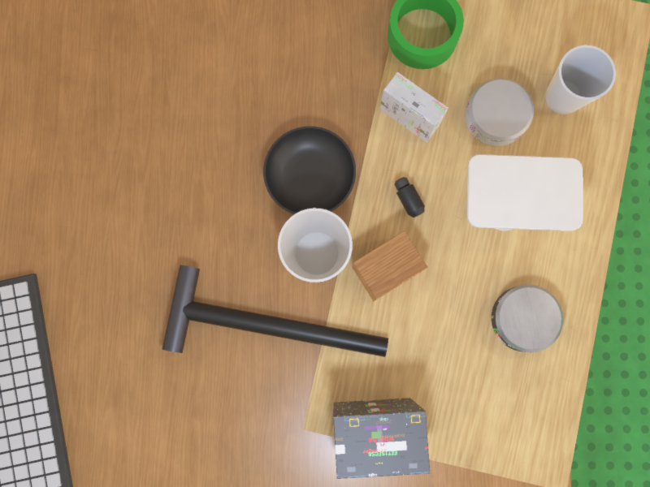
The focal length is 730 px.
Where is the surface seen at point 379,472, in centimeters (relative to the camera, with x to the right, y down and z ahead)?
(5.8, 24.2, 76.6)

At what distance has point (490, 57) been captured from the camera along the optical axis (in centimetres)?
98.7

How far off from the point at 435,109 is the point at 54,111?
0.51m

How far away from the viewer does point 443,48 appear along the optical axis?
0.94m

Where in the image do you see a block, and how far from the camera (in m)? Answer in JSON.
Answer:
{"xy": [388, 265], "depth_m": 0.887}

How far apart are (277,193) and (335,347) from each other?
215mm

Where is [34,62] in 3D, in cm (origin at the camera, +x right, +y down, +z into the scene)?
(-39.9, -24.8, 99.8)

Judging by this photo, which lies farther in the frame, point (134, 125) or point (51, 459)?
point (134, 125)

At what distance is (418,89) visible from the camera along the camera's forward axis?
0.90 metres

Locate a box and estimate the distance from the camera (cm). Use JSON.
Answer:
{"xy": [380, 438], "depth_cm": 77.0}

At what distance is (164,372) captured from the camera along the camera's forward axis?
944 millimetres

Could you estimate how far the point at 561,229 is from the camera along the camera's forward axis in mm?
843

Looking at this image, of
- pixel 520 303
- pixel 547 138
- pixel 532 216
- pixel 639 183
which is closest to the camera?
pixel 532 216

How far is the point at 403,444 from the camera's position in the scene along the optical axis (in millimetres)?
769

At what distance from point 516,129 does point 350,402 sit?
0.41 meters

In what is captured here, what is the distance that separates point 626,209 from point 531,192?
1.19 meters

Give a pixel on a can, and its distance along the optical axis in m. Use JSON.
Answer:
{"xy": [527, 318], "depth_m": 0.908}

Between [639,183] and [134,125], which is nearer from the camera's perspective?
[134,125]

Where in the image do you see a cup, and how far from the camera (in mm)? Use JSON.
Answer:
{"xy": [581, 79], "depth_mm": 958}

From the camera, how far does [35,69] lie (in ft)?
3.27

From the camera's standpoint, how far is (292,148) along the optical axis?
96.9cm
